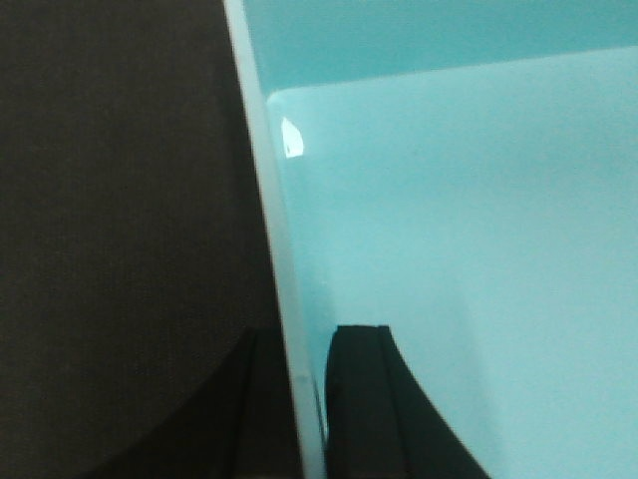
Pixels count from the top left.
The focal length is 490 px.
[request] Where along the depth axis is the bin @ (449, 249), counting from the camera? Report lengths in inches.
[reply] 7.7
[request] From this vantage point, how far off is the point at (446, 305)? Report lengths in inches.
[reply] 7.5
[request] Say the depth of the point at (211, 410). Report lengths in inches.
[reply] 3.1
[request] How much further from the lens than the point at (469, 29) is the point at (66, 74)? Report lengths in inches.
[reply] 2.5
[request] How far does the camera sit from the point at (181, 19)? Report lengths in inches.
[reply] 9.8
